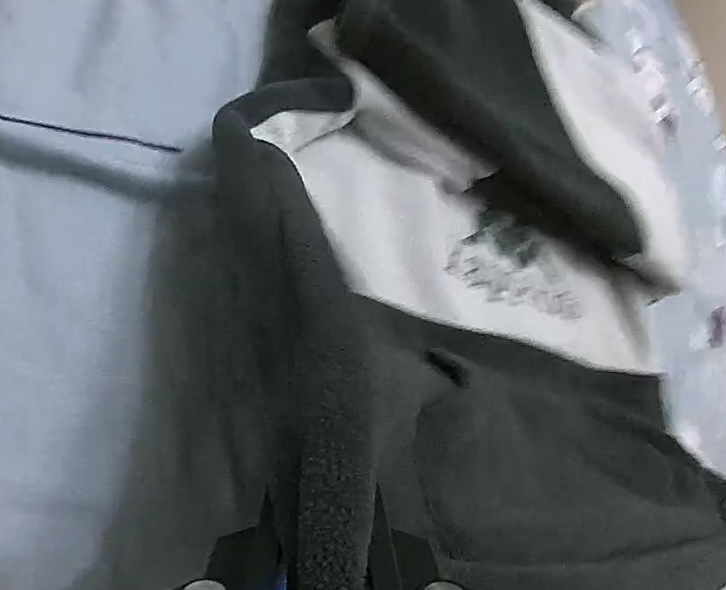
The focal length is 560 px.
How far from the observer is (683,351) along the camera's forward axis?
20.12 inches

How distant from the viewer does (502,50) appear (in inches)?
12.10

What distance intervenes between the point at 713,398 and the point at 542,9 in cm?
46.4

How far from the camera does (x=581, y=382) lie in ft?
1.098

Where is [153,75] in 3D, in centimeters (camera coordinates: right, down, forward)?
(-9.3, -10.1, 22.8)

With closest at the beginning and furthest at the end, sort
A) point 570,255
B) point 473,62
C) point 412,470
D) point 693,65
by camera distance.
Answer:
point 412,470, point 473,62, point 570,255, point 693,65

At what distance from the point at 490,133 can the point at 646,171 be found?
0.164 meters

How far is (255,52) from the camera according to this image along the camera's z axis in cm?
26.4

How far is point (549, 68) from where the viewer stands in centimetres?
33.1

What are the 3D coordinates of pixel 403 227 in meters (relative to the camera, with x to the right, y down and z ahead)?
(0.021, -0.034, 0.279)

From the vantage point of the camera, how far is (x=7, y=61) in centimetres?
18.8

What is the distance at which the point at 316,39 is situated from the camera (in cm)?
26.0

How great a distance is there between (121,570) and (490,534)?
16.0 centimetres

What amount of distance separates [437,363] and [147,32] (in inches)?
8.30

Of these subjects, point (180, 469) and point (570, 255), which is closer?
point (180, 469)

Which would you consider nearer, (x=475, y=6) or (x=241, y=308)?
(x=241, y=308)

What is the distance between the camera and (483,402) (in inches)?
10.38

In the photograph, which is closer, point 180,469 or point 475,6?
point 180,469

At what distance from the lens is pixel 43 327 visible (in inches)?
7.02

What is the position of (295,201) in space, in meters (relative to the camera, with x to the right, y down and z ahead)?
(-0.019, -0.027, 0.157)

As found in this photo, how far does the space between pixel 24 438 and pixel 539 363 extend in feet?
0.870

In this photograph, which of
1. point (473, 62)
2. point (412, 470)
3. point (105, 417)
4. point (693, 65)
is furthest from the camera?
point (693, 65)

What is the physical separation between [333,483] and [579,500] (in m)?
0.235
